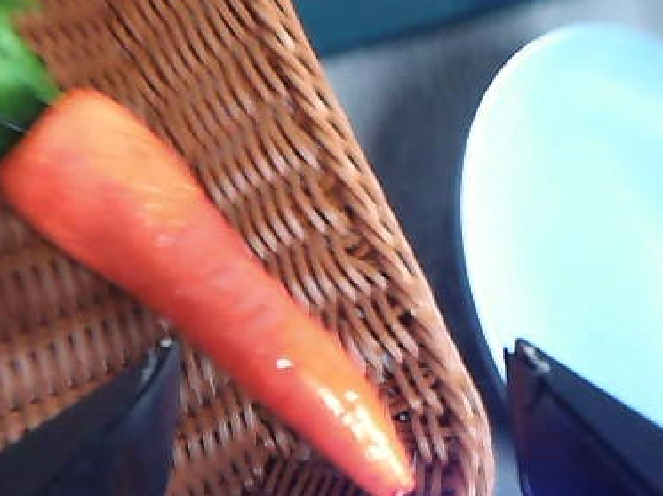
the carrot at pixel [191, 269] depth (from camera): 8.4 inches
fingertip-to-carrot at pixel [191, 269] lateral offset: 1.7 inches to the left
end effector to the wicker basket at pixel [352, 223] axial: 4.5 inches
